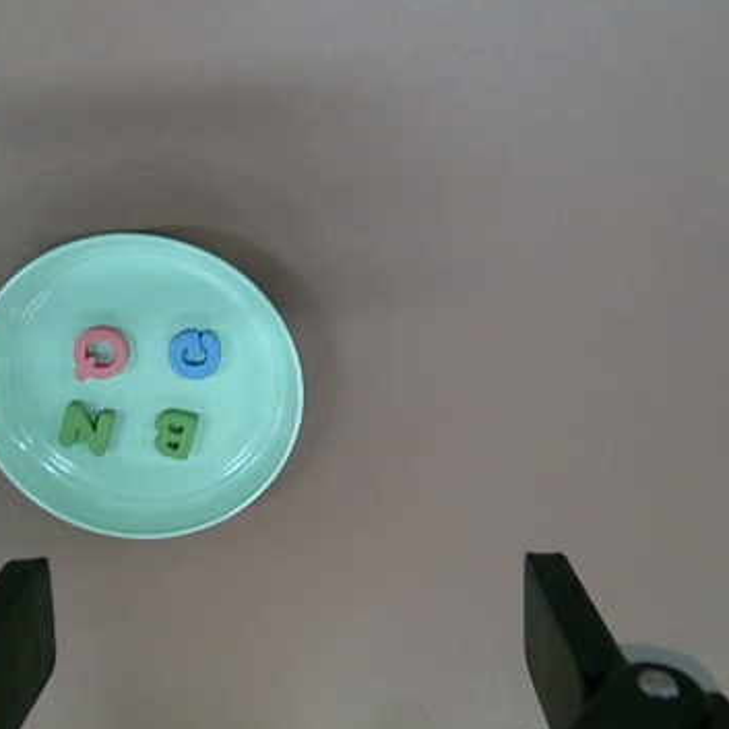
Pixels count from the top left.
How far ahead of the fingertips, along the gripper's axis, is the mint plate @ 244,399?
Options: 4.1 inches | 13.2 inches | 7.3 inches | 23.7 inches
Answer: 13.2 inches
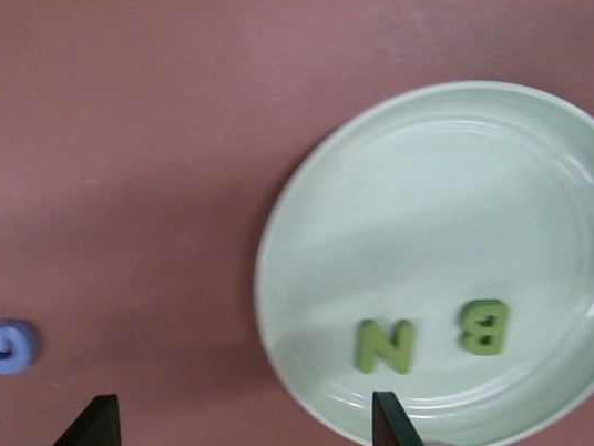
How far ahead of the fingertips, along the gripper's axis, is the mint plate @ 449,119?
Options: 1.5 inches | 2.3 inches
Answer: 2.3 inches
